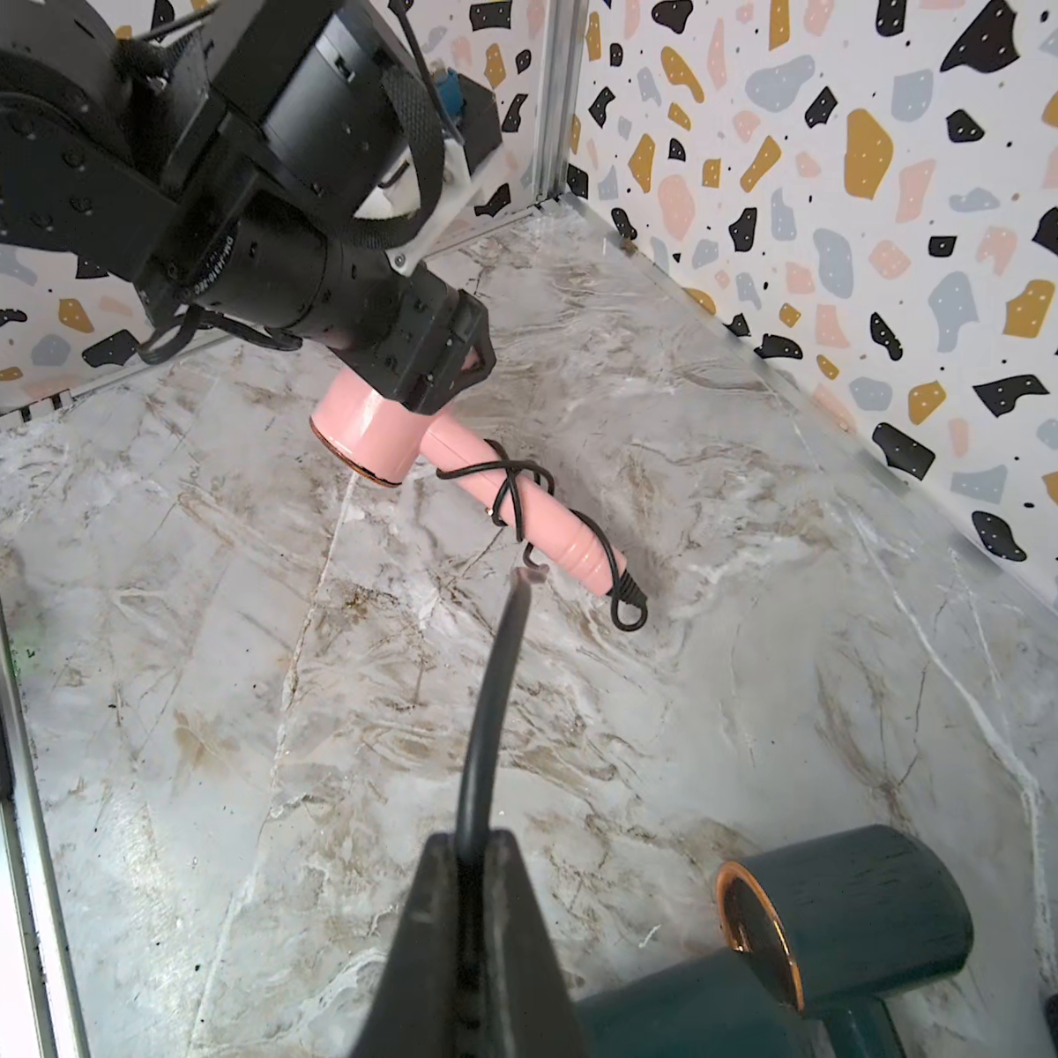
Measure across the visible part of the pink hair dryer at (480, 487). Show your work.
Real span ≈ 25.0 cm
Edges: (326, 395), (630, 576)
Apparent span = √((630 − 326)² + (576 − 395)²) = 354 px
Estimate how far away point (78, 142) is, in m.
0.18
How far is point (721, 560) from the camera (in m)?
0.50
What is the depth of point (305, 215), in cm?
23.6
